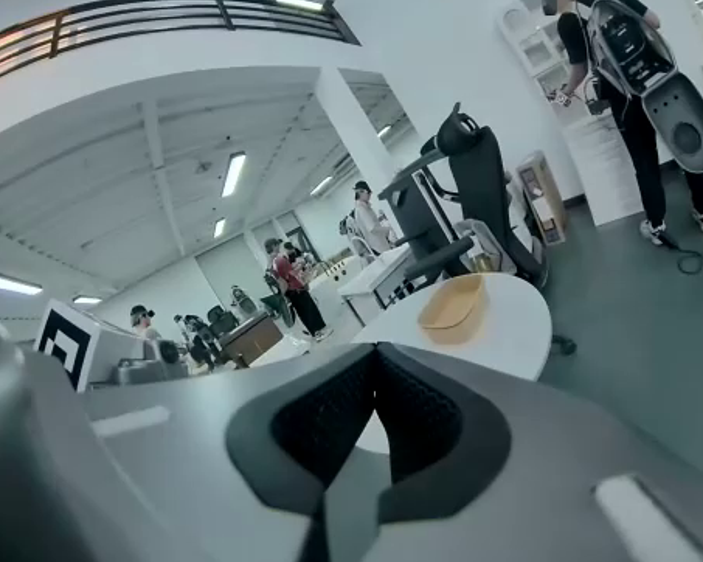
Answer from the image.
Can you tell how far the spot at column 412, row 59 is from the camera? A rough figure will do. Around 175 centimeters.
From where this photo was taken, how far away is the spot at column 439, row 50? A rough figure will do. The spot at column 439, row 50 sits about 150 centimeters away.
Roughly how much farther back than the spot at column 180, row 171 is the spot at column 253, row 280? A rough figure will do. Just about 325 centimeters.
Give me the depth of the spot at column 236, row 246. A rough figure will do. 553 centimeters or so.
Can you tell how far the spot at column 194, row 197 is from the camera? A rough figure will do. It's 337 centimeters away.
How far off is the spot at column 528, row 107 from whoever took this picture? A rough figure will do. Depth: 135 centimeters.
